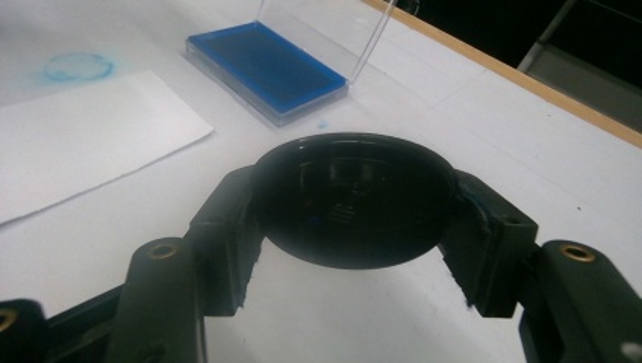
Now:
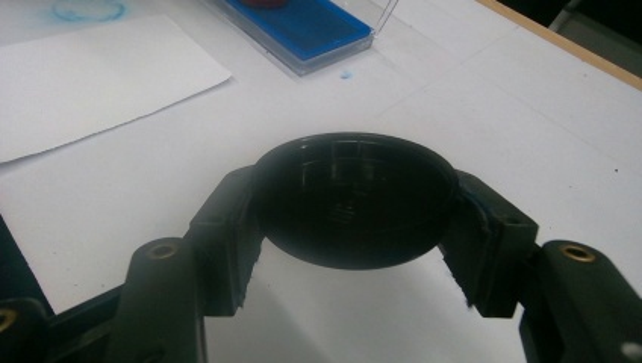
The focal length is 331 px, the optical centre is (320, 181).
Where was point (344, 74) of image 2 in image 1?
[321, 123]
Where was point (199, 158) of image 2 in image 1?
[179, 213]
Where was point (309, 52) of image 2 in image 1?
[287, 104]
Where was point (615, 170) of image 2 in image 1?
[577, 207]
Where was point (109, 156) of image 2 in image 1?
[93, 215]
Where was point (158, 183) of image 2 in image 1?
[139, 241]
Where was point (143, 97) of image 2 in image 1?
[127, 154]
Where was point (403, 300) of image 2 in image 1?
[375, 349]
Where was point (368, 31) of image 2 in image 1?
[343, 81]
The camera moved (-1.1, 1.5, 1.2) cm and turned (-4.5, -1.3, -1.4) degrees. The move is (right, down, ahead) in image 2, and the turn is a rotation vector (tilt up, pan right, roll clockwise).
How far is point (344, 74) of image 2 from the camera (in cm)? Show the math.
Same point in image 1: (321, 123)
Lens distortion: small
Corrected for the turn = (321, 123) rotated by (4.5, 1.3, 1.4) degrees = (330, 96)
Parallax in y = 96 − 74 = 22 px
Pixels from centre = 96 − 181 = -85 px
Depth = (focal length × move down − pixels from centre × move ahead) / parallax = (331 × 1.5 − (-85) × 1.2) / 22 = (496.5 − (-102)) / 22 = 598.5 / 22 = 27.2 cm
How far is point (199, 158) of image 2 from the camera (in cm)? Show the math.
Same point in image 1: (179, 213)
Lens distortion: small
Corrected for the turn = (179, 213) rotated by (4.5, 1.3, 1.4) degrees = (188, 183)
Parallax in y = 183 − 158 = 25 px
Pixels from centre = 183 − 181 = 2 px
Depth = (focal length × move down − pixels from centre × move ahead) / parallax = (331 × 1.5 − 2 × 1.2) / 25 = (496.5 − 2.4) / 25 = 494.1 / 25 = 19.8 cm
